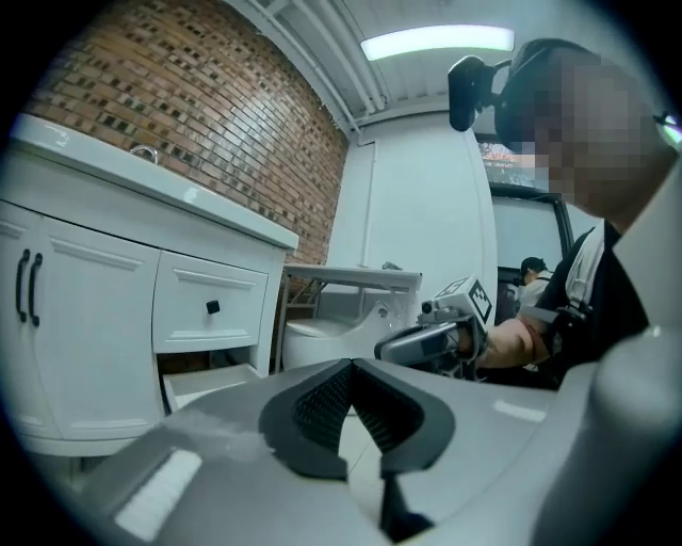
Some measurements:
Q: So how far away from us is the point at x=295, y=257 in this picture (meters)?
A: about 1.179 meters
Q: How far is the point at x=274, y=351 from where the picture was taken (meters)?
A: about 0.966 meters
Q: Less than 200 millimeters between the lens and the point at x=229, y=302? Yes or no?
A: no
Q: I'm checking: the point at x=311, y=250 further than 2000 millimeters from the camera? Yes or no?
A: no
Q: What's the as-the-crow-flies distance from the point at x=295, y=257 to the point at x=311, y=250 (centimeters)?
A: about 19.1 centimeters
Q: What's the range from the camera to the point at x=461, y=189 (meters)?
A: about 0.985 meters
